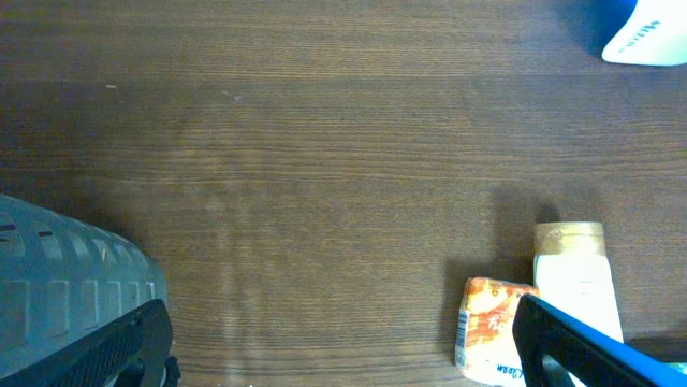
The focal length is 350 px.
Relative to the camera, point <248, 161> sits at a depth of 12.8 inches.
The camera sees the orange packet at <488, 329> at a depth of 10.4 inches.
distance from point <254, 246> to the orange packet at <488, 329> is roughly 8.0 inches
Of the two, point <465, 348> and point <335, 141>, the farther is point <335, 141>.
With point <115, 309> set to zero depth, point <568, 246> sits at 2.6 inches.
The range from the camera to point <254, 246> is 12.1 inches.
